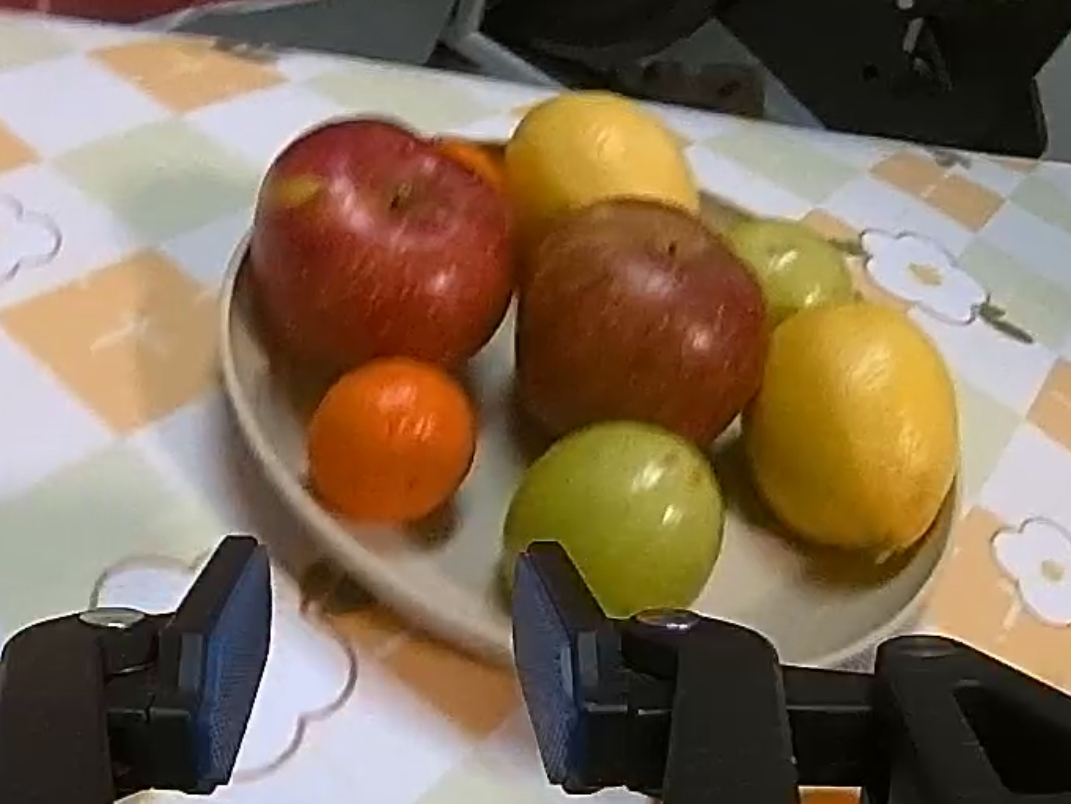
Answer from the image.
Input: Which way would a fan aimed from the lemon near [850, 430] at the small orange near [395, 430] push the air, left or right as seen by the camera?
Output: left
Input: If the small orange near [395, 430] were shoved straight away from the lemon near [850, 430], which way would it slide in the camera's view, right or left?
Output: left
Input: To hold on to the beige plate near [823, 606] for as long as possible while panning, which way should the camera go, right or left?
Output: right
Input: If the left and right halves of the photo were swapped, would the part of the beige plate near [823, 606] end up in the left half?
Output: yes
